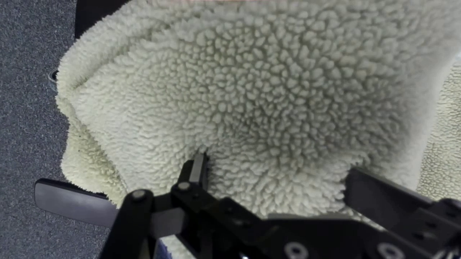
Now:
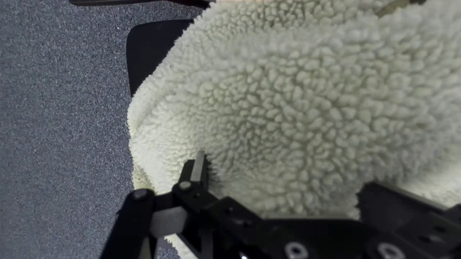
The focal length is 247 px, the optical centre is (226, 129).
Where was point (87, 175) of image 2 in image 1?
[10, 165]
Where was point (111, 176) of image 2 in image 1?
[42, 166]
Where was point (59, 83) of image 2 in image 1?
out of view
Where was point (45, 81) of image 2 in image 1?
out of view
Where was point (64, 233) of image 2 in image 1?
out of view
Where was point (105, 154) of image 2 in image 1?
[35, 140]
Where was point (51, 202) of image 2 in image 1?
out of view
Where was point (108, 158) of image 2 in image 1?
[39, 145]
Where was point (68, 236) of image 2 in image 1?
out of view
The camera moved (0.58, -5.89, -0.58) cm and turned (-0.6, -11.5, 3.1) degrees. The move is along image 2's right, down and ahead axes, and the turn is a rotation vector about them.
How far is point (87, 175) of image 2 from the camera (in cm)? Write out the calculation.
Match in image 1: (10, 165)
Lens distortion: small
With the camera's turn undone = (10, 165) rotated by (0.6, 11.5, -3.1) degrees = (87, 167)
Disparity in y = 167 - 175 = -8 px, too small to triangulate
Estimated depth ≈ 164.4 cm
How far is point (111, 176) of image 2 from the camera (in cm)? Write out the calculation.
Match in image 1: (42, 166)
Lens distortion: small
With the camera's turn undone = (42, 166) rotated by (0.6, 11.5, -3.1) degrees = (112, 167)
Disparity in y = 167 - 176 = -9 px, too small to triangulate
Estimated depth ≈ 157.7 cm
